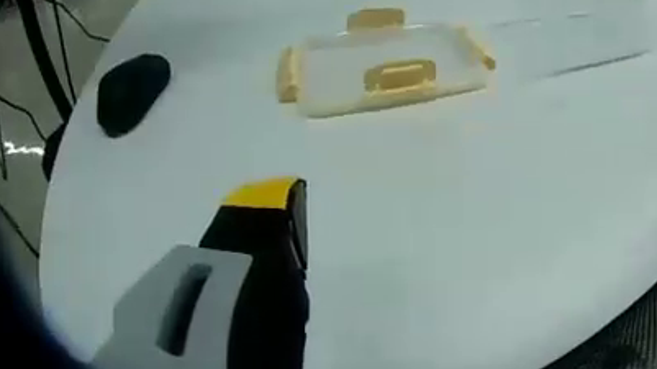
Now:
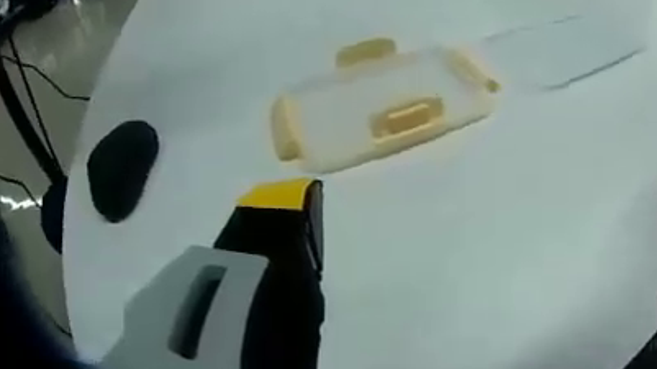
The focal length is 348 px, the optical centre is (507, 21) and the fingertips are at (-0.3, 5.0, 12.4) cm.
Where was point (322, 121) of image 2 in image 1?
[323, 72]
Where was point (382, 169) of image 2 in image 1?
[371, 120]
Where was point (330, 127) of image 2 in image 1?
[329, 77]
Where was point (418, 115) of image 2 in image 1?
[412, 75]
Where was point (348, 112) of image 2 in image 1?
[348, 68]
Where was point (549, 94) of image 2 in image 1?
[551, 79]
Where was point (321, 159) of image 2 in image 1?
[317, 105]
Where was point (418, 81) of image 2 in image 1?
[419, 50]
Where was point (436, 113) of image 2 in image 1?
[430, 76]
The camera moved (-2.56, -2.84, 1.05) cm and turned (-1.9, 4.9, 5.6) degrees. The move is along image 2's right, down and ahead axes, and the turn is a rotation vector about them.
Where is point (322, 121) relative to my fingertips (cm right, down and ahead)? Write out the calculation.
Same point in image 1: (323, 72)
Lens distortion: too large to triangulate
Depth ≈ 25.2 cm
Right of the camera ≈ -15.4 cm
Down from the camera ≈ 8.3 cm
From the fingertips = (right, down, depth) - fingertips = (-15.4, 8.3, 25.2) - (-0.3, 5.0, 12.4) = (-15.1, 3.3, 12.8) cm
Between the fingers? no
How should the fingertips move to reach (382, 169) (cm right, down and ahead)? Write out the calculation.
Same point in image 1: (371, 120)
Lens distortion: too large to triangulate
Depth ≈ 22.4 cm
Right of the camera ≈ -9.1 cm
Down from the camera ≈ 10.7 cm
From the fingertips = (right, down, depth) - fingertips = (-9.1, 10.7, 22.4) - (-0.3, 5.0, 12.4) = (-8.8, 5.7, 10.0) cm
Between the fingers? no
